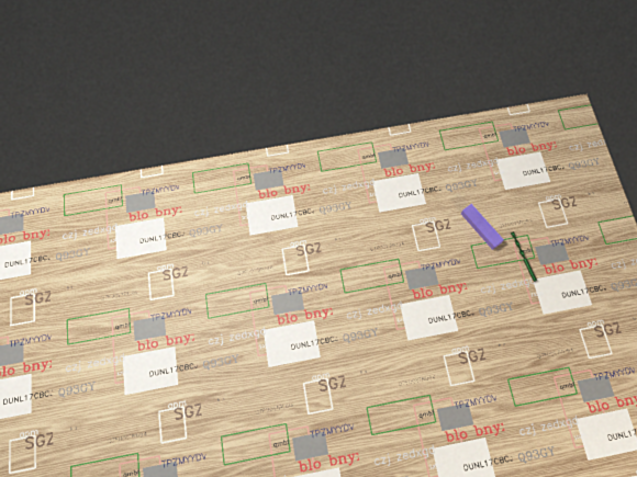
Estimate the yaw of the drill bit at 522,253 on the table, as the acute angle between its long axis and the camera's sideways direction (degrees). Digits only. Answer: 71
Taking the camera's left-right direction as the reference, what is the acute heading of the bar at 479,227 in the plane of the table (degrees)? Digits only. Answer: 54
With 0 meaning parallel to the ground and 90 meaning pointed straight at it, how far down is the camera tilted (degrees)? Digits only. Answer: 70
